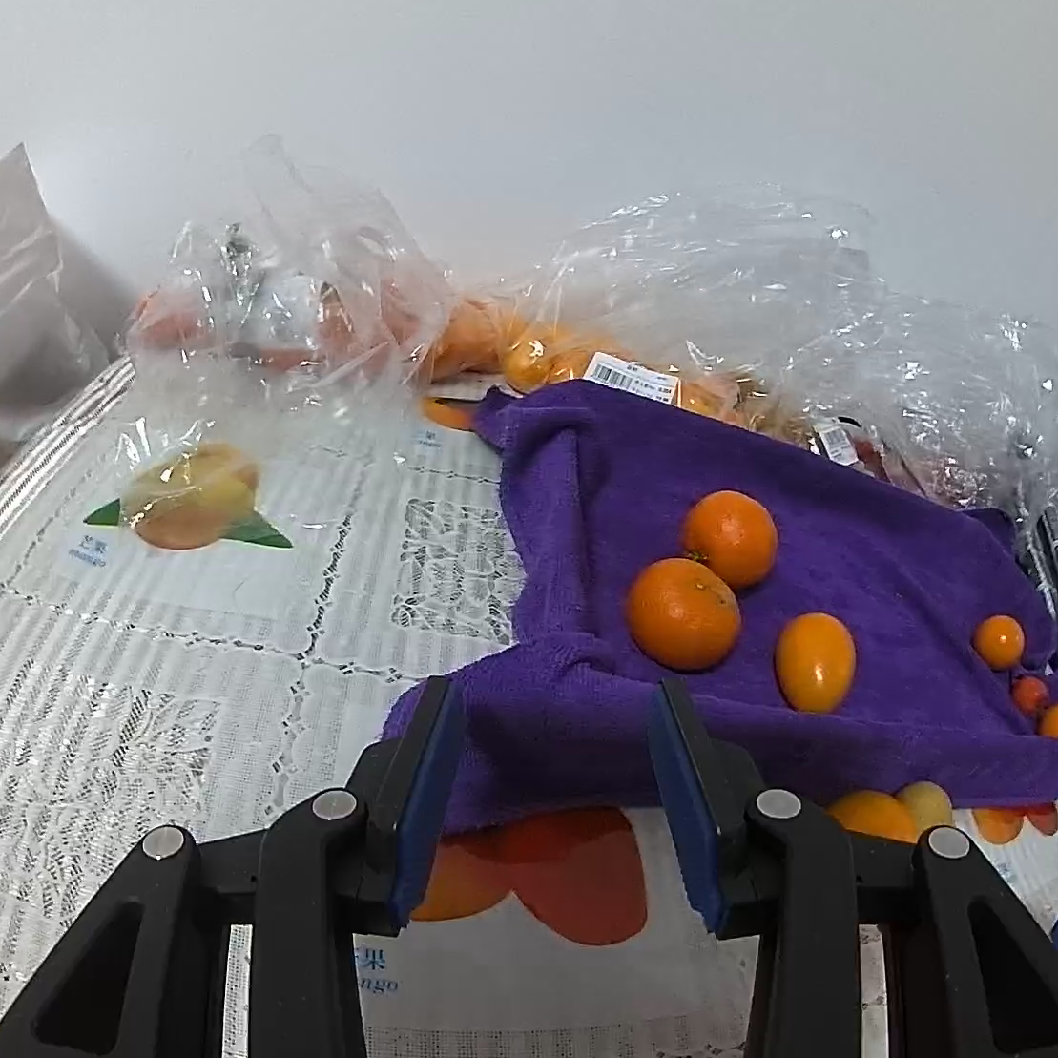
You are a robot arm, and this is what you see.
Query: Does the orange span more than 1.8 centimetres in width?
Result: Yep
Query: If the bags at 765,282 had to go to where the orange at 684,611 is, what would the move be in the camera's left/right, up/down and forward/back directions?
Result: Left 11 centimetres, down 22 centimetres, back 20 centimetres
